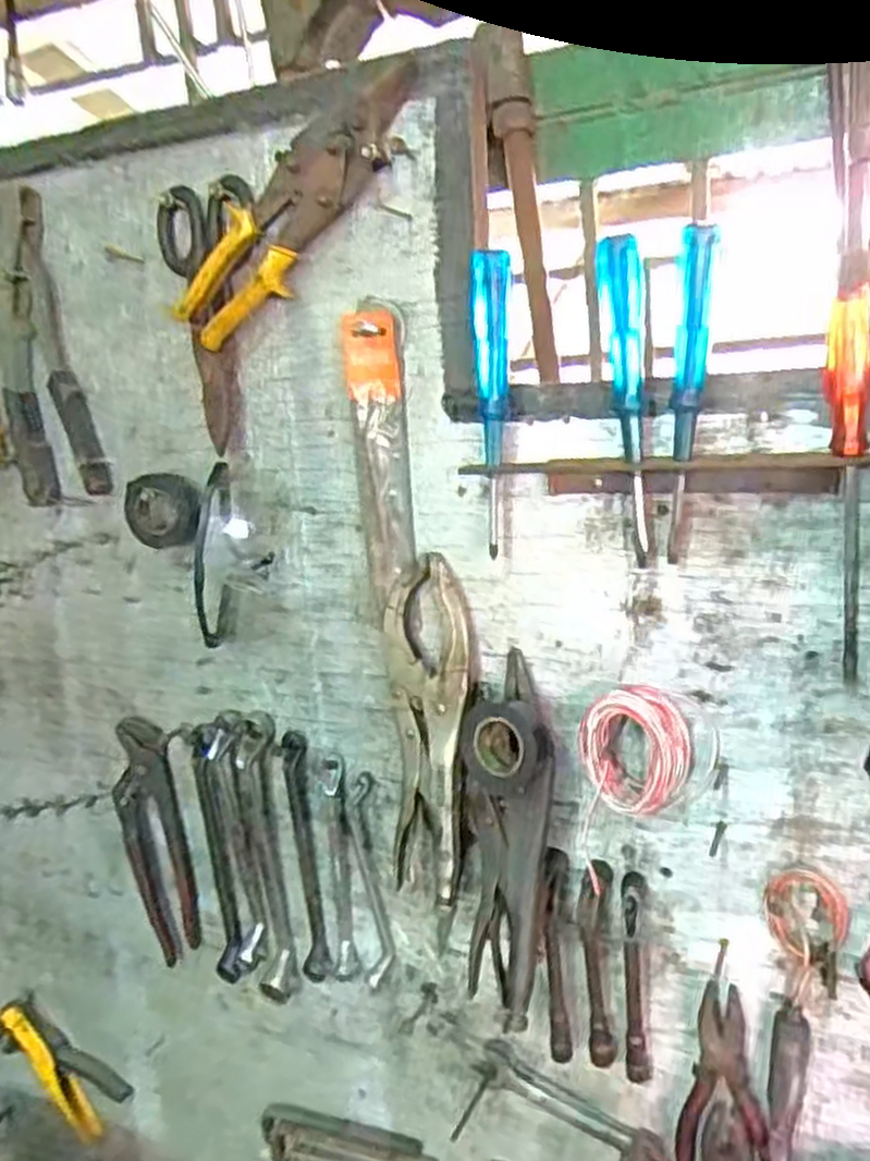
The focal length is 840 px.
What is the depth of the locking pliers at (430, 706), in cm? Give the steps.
Edge pixels: (435, 551), (435, 900)
Physical size parallel to the image plane ~ 26.1 cm
Apparent size = 900 - 551 = 349 px
Depth = focal length * physical size / apparent size = 840 * 26.1 / 349 = 62.8 cm
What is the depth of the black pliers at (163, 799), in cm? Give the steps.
Edge pixels: (127, 716), (173, 966)
Physical size parallel to the image plane ~ 23.6 cm
Apparent size = sqrt((173 - 127)**2 + (966 - 716)**2) = 254 px
Depth = focal length * physical size / apparent size = 840 * 23.6 / 254 = 78.0 cm
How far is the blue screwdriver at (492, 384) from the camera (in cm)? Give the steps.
Edge pixels: (490, 248), (490, 556)
Physical size parallel to the image plane ~ 20.4 cm
Apparent size = 556 - 248 = 308 px
Depth = focal length * physical size / apparent size = 840 * 20.4 / 308 = 55.6 cm
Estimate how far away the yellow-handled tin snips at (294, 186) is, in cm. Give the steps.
Edge pixels: (411, 56), (197, 344)
Physical size parallel to the image plane ~ 24.9 cm
Apparent size = sqrt((411 - 197)**2 + (344 - 56)**2) = 359 px
Depth = focal length * physical size / apparent size = 840 * 24.9 / 359 = 58.3 cm
